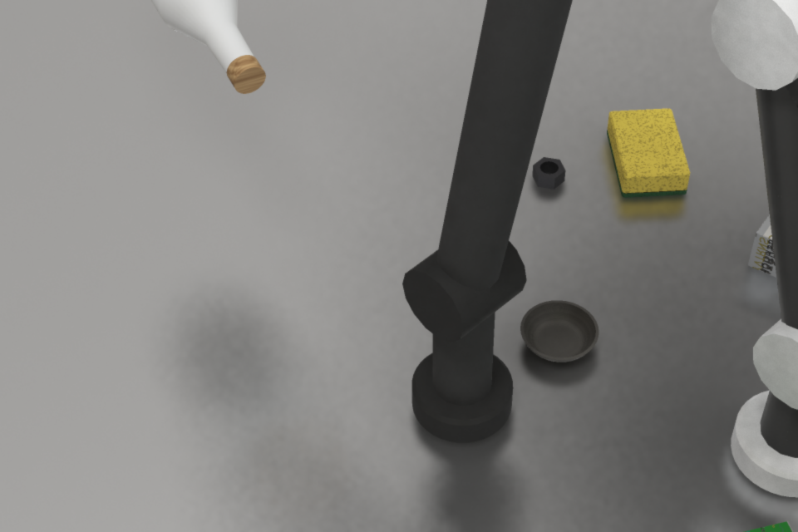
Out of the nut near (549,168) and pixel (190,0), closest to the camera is pixel (190,0).
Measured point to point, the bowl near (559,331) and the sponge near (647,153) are 0.26 metres apart.
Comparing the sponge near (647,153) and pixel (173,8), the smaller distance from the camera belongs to pixel (173,8).
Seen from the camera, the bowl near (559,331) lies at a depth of 1.34 metres.
